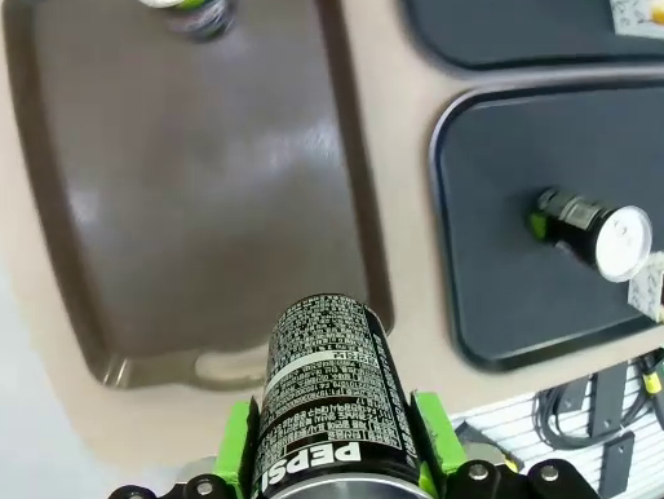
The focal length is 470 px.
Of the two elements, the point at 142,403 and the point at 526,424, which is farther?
the point at 526,424

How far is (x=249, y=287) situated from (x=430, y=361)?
18.5 cm

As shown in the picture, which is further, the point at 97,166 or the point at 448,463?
the point at 97,166

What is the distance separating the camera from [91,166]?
1.190ft

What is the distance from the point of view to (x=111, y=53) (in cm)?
33.9

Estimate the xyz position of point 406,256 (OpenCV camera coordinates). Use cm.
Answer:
(6.4, 0.6, 40.1)

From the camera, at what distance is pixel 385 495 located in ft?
0.327

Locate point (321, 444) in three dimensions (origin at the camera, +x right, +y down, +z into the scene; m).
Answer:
(-0.003, 0.049, 0.111)

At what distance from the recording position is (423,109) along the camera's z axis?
0.370 m

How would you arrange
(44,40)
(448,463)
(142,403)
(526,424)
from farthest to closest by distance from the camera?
(526,424), (142,403), (44,40), (448,463)

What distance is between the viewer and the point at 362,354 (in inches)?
6.04

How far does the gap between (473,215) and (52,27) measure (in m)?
0.409

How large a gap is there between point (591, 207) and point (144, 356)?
1.334 feet

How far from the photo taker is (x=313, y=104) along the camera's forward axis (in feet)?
1.189

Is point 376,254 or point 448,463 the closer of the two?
point 448,463

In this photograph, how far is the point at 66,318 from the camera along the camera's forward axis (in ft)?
1.218

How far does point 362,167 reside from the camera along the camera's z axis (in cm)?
36.9

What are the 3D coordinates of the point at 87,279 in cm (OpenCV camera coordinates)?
(-22.5, 2.4, 38.8)

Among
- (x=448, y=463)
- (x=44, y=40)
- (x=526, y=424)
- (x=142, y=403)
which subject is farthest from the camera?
(x=526, y=424)

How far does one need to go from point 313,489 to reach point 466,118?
13.42 inches

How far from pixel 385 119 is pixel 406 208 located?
7.7cm

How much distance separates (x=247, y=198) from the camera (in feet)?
1.244

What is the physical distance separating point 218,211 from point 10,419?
419 mm
